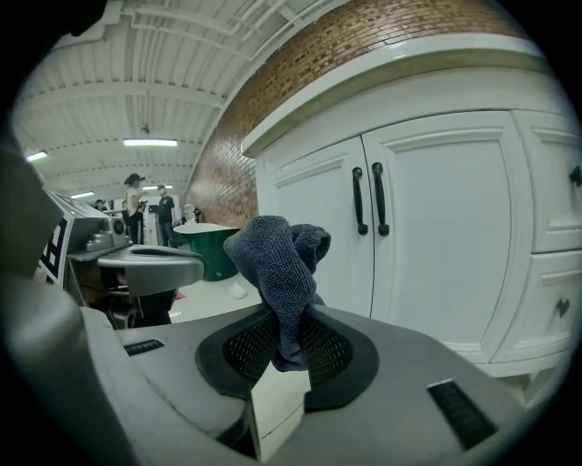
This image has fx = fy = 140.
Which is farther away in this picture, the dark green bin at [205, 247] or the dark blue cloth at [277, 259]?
The dark green bin is more distant.
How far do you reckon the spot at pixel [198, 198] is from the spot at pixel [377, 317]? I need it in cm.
Roughly 400.2 cm in a straight line.
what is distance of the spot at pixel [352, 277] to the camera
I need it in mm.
The spot at pixel [352, 277] sits about 242 mm away.
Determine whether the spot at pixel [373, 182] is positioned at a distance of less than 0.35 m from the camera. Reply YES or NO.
YES
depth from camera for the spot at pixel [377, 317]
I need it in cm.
About 20.8 cm.
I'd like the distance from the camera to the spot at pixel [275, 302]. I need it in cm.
Maybe 8.0 cm.
